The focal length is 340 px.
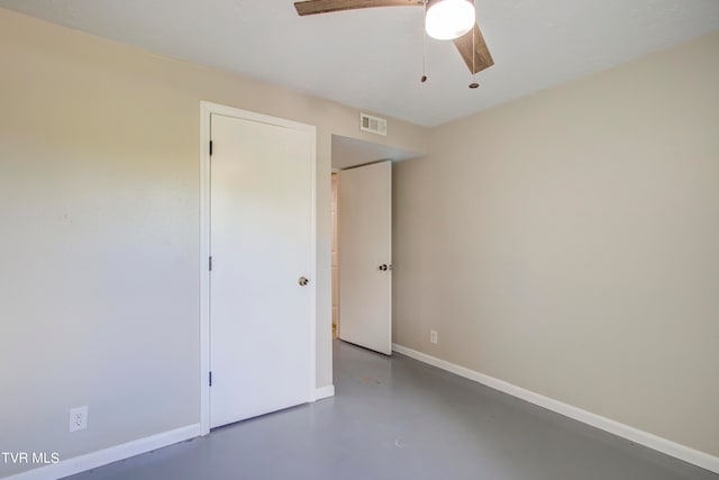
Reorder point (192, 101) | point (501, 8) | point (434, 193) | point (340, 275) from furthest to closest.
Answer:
point (340, 275), point (434, 193), point (192, 101), point (501, 8)

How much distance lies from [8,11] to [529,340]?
3.71 meters

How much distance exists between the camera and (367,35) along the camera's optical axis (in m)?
1.88

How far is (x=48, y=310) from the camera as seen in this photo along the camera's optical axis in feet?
5.81

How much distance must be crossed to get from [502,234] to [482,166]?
0.62 m

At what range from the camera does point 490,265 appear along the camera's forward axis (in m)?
2.95

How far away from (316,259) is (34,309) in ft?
5.36

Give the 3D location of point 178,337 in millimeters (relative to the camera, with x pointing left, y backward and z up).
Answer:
(1116, -2119, -601)

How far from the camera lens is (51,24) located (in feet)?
5.83

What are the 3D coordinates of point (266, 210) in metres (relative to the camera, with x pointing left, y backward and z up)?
(0.67, -2.47, 0.21)

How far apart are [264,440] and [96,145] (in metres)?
1.97

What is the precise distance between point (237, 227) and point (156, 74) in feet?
3.36

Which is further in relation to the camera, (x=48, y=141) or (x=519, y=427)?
(x=519, y=427)

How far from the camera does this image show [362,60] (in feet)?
7.03

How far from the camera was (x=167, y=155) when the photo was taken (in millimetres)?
2100

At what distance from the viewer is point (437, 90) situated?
2.57 m

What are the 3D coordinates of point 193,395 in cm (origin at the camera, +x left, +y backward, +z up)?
(104, -217, -98)

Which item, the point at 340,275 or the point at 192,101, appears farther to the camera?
the point at 340,275

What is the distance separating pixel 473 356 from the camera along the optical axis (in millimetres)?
3074

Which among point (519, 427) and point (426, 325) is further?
point (426, 325)

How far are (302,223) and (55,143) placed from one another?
1.47m

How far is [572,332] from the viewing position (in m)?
2.42

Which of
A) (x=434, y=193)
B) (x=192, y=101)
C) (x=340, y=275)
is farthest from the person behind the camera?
(x=340, y=275)
